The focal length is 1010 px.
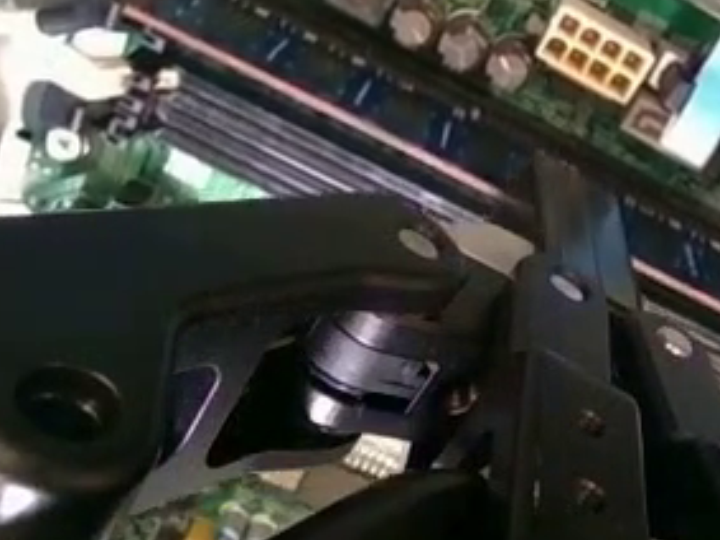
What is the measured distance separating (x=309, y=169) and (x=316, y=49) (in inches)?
1.04

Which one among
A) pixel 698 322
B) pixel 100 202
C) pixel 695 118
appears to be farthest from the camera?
pixel 100 202

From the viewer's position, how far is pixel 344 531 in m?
0.08

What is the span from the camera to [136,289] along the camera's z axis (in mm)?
87

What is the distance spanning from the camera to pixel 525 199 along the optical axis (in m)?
0.15

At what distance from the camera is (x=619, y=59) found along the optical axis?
164 mm

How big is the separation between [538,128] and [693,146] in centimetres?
2.9

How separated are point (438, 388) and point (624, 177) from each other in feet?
0.28

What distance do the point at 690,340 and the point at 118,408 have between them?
0.08 m

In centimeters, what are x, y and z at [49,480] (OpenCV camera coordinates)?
(-1.9, 1.3, 6.8)

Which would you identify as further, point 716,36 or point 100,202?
point 100,202

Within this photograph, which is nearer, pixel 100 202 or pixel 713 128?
pixel 713 128

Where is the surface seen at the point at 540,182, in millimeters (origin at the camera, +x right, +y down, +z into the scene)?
(27, -13, 148)

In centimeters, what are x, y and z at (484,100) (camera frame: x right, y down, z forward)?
(2.2, -3.0, 17.5)

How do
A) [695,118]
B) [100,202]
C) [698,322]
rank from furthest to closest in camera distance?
1. [100,202]
2. [698,322]
3. [695,118]

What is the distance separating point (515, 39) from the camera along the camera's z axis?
0.17m

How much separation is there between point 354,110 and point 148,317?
8.4 centimetres

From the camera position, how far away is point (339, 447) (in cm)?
11.0

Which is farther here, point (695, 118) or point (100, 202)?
point (100, 202)

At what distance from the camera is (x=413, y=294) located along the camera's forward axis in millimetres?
111

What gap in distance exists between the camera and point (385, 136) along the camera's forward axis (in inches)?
6.35

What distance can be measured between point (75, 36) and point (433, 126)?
64mm

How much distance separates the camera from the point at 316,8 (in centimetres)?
17.8
